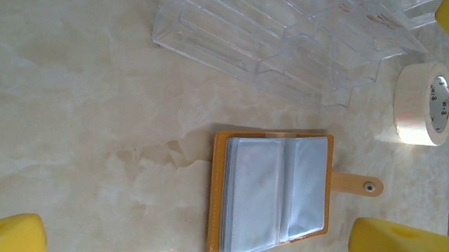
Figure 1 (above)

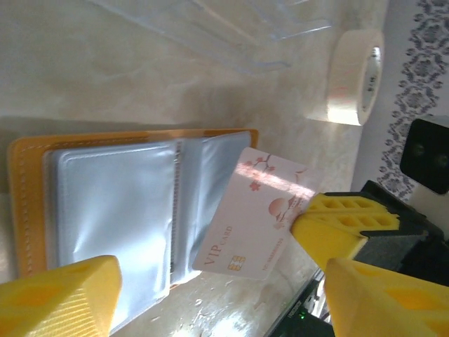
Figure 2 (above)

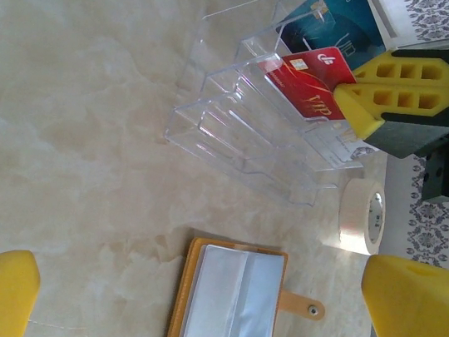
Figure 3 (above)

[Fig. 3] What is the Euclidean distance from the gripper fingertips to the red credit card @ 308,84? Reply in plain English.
roughly 17 cm

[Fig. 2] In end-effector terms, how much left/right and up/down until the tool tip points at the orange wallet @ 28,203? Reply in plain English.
Just 7 cm left and 2 cm up.

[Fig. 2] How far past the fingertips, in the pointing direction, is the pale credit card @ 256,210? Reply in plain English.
Estimated 7 cm.

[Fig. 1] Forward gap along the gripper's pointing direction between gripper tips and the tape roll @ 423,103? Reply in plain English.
Approx. 29 cm.

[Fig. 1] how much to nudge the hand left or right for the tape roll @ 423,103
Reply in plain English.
Probably 29 cm right.

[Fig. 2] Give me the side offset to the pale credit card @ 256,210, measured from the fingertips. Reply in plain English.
Roughly 2 cm right for the pale credit card @ 256,210.

